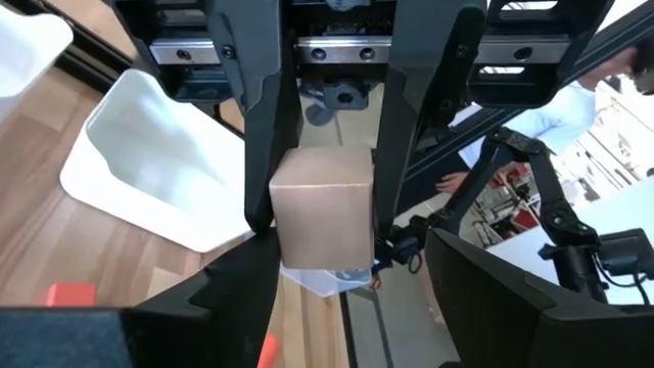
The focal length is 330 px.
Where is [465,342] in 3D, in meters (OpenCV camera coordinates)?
(0.034, 0.039, 0.082)

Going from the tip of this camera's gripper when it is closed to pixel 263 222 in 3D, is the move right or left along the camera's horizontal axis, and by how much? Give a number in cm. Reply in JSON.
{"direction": "left", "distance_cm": 3.1}

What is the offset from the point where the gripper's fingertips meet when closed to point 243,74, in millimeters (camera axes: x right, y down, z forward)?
(-39, -57, 2)

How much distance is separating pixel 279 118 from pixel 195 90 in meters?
0.081

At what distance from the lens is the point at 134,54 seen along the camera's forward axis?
0.494 meters

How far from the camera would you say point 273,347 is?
0.387 metres

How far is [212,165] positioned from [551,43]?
425 mm

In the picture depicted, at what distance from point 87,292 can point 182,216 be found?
0.338 feet

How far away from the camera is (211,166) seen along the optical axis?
0.465 meters

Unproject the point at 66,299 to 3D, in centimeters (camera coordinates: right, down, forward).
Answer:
(-21.4, 9.1, 26.7)

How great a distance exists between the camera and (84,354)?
0.118ft

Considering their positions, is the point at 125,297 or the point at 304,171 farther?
the point at 125,297

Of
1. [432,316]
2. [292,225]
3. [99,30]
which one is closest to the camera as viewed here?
[292,225]

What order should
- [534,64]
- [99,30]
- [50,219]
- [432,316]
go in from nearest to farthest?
[534,64] → [50,219] → [99,30] → [432,316]

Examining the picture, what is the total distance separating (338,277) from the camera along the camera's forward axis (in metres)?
0.511

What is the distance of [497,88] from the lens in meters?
0.145

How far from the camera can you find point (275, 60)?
0.109 metres

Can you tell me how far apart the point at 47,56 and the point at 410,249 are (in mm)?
742

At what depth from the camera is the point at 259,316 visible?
3.24 inches

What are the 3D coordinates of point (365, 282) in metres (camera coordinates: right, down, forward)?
(0.056, 0.149, 0.516)

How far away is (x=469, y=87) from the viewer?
147 millimetres

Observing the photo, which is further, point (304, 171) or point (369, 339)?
point (369, 339)

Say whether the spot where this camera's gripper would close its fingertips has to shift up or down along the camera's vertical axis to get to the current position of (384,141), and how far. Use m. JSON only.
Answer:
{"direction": "up", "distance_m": 0.033}

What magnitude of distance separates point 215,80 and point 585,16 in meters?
0.155

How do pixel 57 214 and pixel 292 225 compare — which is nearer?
pixel 292 225

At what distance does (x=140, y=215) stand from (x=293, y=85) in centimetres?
29.2

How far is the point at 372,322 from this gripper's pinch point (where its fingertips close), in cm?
214.2
